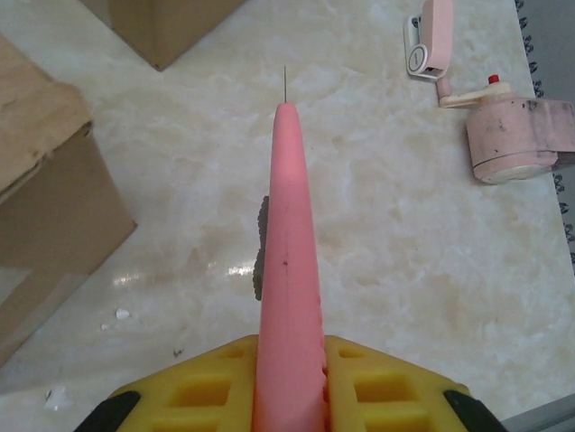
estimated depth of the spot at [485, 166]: 310 millimetres
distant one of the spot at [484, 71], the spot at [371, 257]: The spot at [484, 71]
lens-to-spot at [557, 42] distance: 415 millimetres
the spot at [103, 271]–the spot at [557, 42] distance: 531 millimetres
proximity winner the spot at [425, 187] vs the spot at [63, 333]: The spot at [63, 333]
